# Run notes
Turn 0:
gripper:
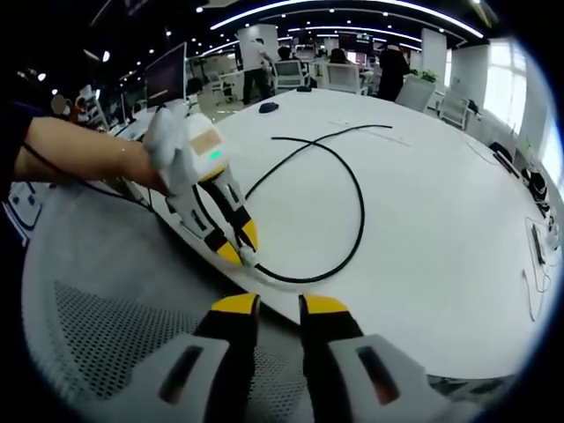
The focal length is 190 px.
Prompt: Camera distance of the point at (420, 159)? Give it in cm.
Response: 40.0 cm.

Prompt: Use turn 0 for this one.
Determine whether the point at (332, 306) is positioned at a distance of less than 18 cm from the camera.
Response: yes

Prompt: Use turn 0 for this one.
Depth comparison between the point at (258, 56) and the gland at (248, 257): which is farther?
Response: It's the point at (258, 56).

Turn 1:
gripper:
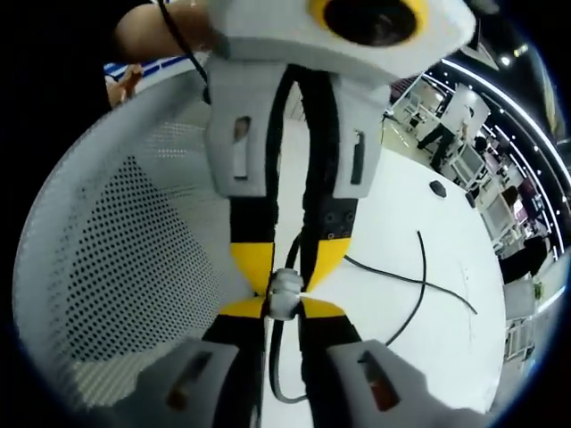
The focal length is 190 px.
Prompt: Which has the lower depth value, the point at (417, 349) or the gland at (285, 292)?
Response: The closer one is the gland at (285, 292).

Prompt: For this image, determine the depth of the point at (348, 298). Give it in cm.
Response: It's about 25.8 cm away.

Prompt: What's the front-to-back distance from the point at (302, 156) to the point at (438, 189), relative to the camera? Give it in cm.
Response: The point at (438, 189) is farther by 10.1 cm.

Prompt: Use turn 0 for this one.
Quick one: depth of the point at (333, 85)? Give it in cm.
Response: Somewhere near 191.9 cm.

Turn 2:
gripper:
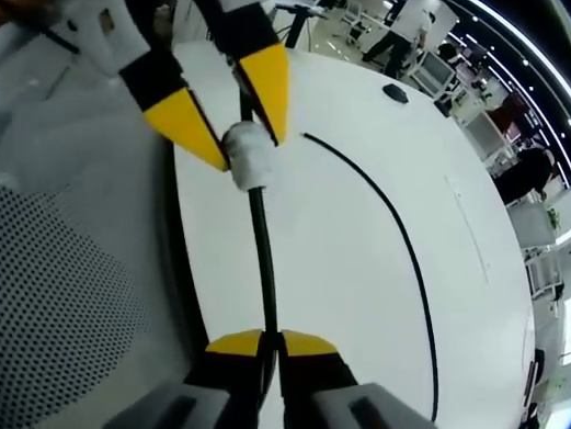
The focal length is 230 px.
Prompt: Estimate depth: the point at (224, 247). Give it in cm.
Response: The depth is 21.4 cm.

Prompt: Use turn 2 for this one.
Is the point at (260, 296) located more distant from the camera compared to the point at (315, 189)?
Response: no

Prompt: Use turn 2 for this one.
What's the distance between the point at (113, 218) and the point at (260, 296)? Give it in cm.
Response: Just about 16.5 cm.

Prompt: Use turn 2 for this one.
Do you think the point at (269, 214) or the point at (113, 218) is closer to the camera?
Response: The point at (113, 218), it seems.

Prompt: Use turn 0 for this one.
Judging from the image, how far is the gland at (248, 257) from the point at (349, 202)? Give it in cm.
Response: Looks like 20.1 cm.

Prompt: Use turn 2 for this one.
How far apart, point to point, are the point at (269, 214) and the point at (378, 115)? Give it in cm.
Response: Estimated: 39.1 cm.

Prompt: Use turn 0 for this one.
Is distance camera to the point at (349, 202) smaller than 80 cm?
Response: yes

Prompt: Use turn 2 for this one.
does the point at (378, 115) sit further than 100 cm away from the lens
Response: no

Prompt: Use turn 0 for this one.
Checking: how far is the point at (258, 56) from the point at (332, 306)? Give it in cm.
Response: My estimate is 388.7 cm.

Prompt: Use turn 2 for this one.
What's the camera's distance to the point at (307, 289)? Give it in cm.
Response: 22.3 cm or so.

